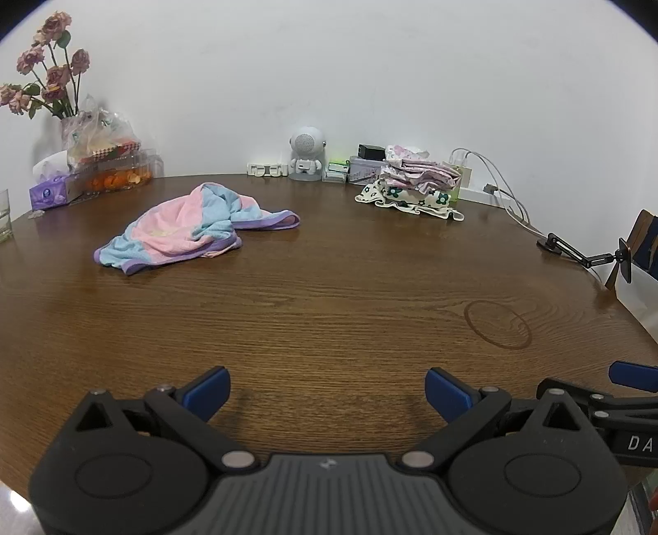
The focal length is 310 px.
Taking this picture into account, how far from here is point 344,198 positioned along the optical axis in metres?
0.58

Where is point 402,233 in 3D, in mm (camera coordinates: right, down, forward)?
(110, -95, 449)

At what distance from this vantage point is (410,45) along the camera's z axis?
0.55 m

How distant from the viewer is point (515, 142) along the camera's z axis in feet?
2.18

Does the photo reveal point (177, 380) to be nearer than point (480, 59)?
Yes

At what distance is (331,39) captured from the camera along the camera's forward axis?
21.77 inches

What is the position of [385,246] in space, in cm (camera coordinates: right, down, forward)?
(7.5, -6.7, 40.1)

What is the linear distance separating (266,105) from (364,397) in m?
0.74

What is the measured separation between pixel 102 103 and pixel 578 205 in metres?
1.55

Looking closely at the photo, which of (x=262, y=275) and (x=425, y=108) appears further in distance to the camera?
(x=425, y=108)

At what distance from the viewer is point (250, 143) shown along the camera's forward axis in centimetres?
70.6

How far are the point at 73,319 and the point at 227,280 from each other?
0.567 ft

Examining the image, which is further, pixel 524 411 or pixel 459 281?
pixel 459 281

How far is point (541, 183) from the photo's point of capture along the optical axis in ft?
2.36

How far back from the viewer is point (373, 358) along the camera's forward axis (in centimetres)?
22.8

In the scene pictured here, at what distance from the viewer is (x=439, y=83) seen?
0.60m

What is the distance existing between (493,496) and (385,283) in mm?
285

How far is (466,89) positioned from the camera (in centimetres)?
60.4

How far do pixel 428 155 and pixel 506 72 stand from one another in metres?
0.37

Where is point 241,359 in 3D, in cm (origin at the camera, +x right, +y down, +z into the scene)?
(-6.5, 4.6, 21.7)

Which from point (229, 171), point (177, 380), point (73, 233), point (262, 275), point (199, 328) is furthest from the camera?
point (229, 171)

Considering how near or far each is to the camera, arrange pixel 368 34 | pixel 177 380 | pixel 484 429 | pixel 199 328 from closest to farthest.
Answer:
pixel 484 429 → pixel 177 380 → pixel 199 328 → pixel 368 34

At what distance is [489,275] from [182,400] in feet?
1.25
